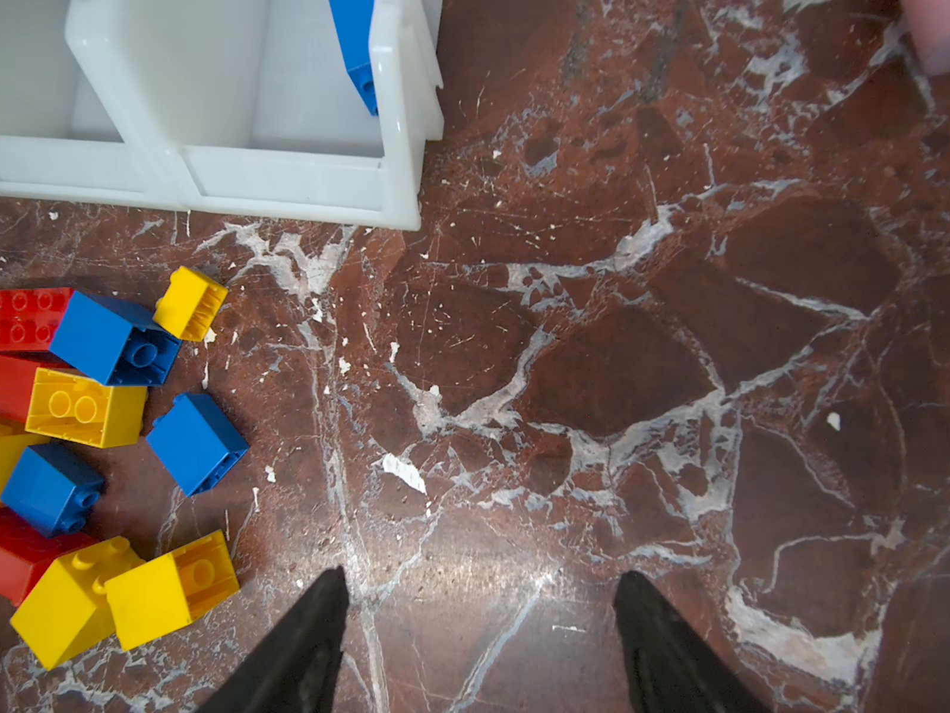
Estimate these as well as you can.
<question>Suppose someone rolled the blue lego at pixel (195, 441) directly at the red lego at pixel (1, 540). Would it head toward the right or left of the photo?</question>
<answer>left</answer>
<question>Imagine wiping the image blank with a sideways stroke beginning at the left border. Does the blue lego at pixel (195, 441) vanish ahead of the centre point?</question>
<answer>yes</answer>
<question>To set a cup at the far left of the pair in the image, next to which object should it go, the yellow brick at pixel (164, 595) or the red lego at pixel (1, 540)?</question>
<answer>the red lego</answer>
